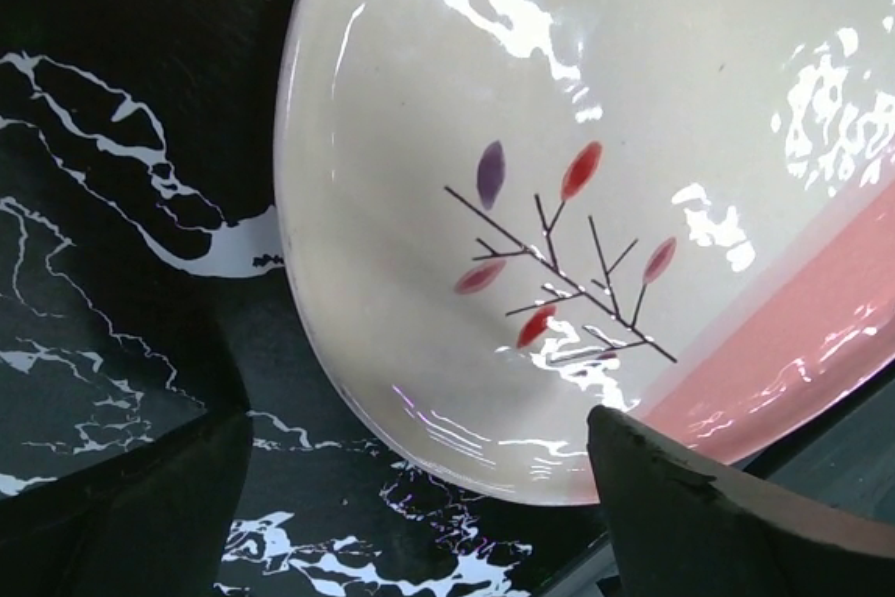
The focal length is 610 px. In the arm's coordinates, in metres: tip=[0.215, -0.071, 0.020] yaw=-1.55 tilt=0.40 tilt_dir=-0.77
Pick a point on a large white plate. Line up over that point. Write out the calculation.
Large white plate: at (574, 186)
Where the gripper would land: (409, 405)
Error right in the picture: about 0.037 m
Error up in the picture: about 0.053 m
Picture right, in the arm's axes = (cos(yaw), sin(yaw)) = (cos(-1.55), sin(-1.55)) = (0.021, -1.000)
Picture up, in the arm's axes = (-sin(yaw), cos(yaw)) = (1.000, 0.021)
Move = error right * picture right + error up * picture up = 0.037 * (0.021, -1.000) + 0.053 * (1.000, 0.021) = (0.054, -0.036) m
Target = tip + move = (0.215, -0.071) + (0.054, -0.036) = (0.269, -0.107) m
Length of the move = sqrt(0.054^2 + (-0.036)^2) = 0.065 m
Lined up before moving (within 0.02 m)? 0.065 >= 0.02, so no
